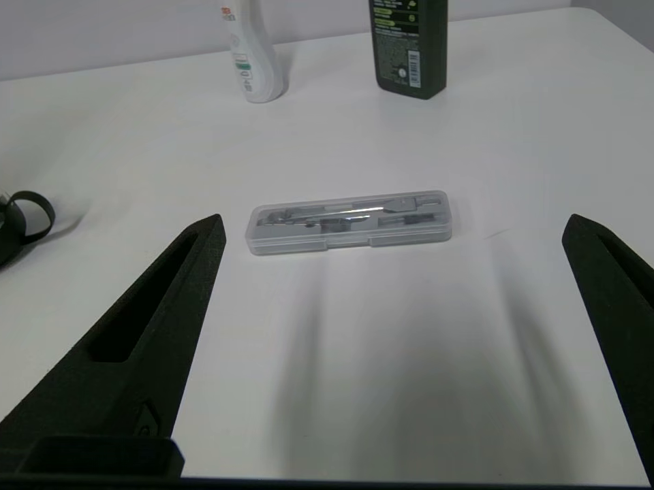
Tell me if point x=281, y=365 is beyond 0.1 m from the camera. yes
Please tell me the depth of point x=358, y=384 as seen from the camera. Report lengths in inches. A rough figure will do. That's 9 in.
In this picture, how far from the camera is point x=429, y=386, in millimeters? The depth is 215 mm.
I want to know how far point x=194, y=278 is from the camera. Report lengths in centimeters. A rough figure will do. Estimated at 11 cm.
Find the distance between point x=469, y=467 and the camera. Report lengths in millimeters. Around 187 mm.
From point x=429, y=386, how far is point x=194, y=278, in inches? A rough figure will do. approx 6 in
